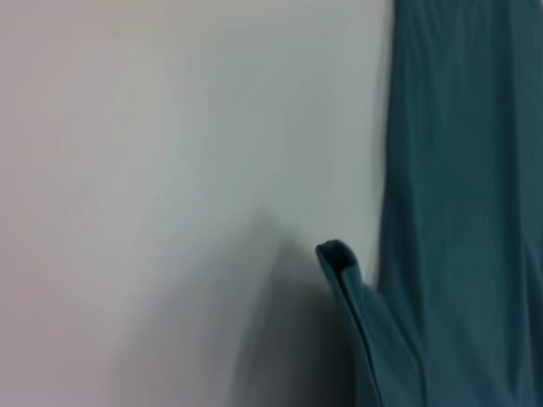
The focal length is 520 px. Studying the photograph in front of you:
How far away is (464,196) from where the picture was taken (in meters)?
0.386

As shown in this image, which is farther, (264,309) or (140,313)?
(264,309)

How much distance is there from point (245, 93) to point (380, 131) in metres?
0.110

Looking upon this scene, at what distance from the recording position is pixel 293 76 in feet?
0.929

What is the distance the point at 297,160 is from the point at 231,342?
0.330ft

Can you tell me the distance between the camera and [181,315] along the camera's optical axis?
0.210 meters

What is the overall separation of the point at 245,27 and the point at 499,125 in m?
0.284

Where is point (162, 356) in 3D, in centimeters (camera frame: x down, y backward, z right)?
(5.8, -20.1, -4.0)

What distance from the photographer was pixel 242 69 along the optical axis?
0.260 meters

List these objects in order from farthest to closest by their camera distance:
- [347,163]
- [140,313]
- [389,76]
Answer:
[389,76] → [347,163] → [140,313]

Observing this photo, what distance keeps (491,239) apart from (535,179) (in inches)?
4.67

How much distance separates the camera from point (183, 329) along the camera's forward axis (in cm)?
21.0

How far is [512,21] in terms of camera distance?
0.519 m

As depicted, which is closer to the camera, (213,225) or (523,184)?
(213,225)

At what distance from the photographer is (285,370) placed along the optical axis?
0.241 metres

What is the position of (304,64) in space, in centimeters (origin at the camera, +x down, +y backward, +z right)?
(-8.0, -29.1, 2.1)

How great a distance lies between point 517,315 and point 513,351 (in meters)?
0.028

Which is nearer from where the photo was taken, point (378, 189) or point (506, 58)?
point (378, 189)

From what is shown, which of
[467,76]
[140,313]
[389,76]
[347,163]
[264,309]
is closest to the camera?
[140,313]

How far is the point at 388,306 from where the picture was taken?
0.989 feet

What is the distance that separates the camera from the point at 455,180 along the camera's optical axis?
1.256ft

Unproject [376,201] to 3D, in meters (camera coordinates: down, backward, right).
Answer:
(-0.004, -0.311, 0.066)
